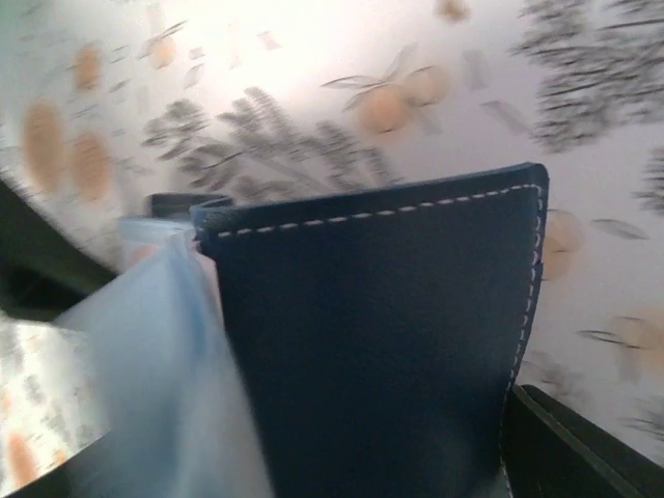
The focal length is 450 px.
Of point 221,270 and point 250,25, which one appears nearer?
point 221,270

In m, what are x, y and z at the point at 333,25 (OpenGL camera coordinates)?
(0.000, 0.055, -0.110)

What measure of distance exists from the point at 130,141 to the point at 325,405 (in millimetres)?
134

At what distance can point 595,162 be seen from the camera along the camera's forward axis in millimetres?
81

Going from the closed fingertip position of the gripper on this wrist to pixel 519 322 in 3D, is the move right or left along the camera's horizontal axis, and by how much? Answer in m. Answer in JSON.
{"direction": "right", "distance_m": 0.032}

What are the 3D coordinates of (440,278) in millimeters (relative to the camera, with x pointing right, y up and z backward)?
(19, -5, -75)

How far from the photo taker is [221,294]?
0.213 feet

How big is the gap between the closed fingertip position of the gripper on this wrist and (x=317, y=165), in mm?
62

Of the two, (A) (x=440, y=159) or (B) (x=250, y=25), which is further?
(B) (x=250, y=25)

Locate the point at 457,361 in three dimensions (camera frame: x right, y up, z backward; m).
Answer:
(0.024, -0.021, -0.083)

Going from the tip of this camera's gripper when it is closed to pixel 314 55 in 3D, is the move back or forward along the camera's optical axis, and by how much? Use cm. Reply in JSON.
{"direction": "forward", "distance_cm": 2.0}

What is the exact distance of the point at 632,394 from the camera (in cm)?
8.1

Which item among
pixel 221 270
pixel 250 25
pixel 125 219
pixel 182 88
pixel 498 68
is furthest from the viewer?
pixel 125 219

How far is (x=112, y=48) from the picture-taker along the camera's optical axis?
166 mm

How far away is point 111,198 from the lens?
179 millimetres

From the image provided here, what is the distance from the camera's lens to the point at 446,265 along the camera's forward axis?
2.95 inches

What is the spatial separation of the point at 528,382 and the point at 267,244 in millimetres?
65

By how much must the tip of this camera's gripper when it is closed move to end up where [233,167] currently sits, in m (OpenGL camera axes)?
(-0.035, 0.059, -0.042)

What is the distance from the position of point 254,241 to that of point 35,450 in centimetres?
27.7

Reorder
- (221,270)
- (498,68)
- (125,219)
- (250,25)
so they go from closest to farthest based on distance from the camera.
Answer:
(221,270) < (498,68) < (250,25) < (125,219)

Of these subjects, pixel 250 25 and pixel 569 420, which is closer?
pixel 569 420

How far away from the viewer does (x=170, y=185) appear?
0.156 meters

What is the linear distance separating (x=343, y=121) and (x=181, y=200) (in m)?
0.068

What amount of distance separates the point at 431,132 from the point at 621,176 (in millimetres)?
39

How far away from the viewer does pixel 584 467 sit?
6.4 centimetres

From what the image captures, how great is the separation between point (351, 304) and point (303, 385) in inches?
0.62

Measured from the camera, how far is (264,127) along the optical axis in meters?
0.127
